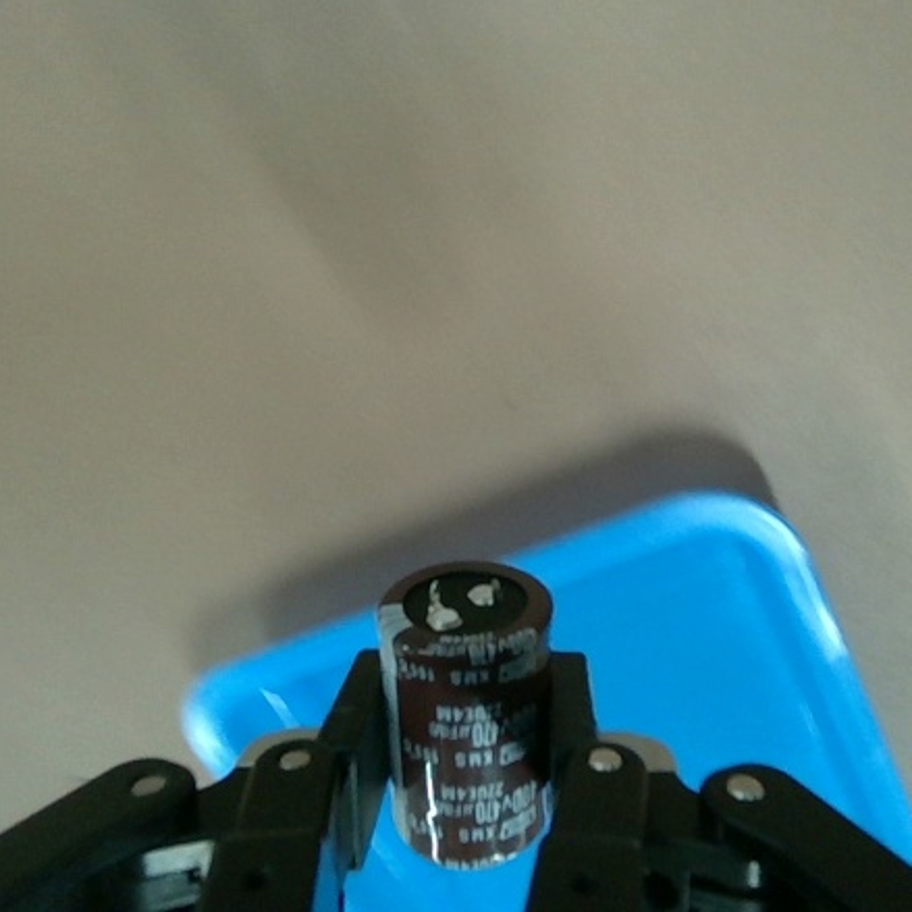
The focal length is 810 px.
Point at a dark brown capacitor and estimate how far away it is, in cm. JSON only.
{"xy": [464, 715], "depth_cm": 12.8}
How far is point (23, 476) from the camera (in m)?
0.335
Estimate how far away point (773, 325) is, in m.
0.283
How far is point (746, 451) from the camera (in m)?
0.302
